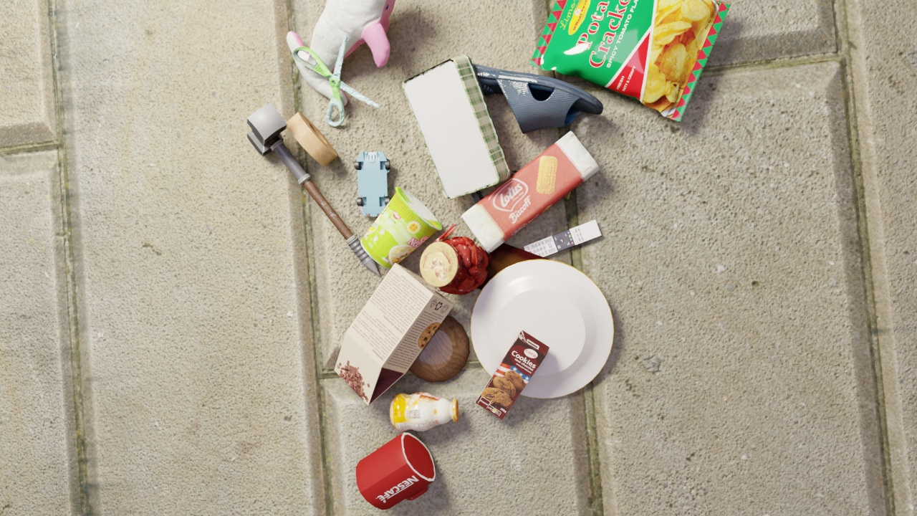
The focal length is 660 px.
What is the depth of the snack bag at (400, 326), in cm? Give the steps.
Endpoints: (425, 282), (349, 387)
Real size ≈ 20.7 cm
Apparent size = √((425 − 349)² + (387 − 282)²) = 130 px
Distance from the camera = focal length × real size / apparent size = 660 × 20.7 / 130 = 105.1 cm
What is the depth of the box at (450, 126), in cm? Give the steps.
Endpoints: (434, 66), (481, 189)
Real size ≈ 20.8 cm
Apparent size = √((481 − 434)² + (189 − 66)²) = 132 px
Distance from the camera = focal length × real size / apparent size = 660 × 20.8 / 132 = 104.0 cm
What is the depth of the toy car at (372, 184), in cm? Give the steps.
Endpoints: (372, 151), (372, 217)
Real size ≈ 11.1 cm
Apparent size = 217 − 151 = 66 px
Distance from the camera = focal length × real size / apparent size = 660 × 11.1 / 66 = 111.0 cm
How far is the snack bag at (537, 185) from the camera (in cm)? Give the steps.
Endpoints: (473, 235), (586, 149)
Real size ≈ 22.5 cm
Apparent size = √((586 − 473)² + (235 − 149)²) = 142 px
Distance from the camera = focal length × real size / apparent size = 660 × 22.5 / 142 = 104.6 cm
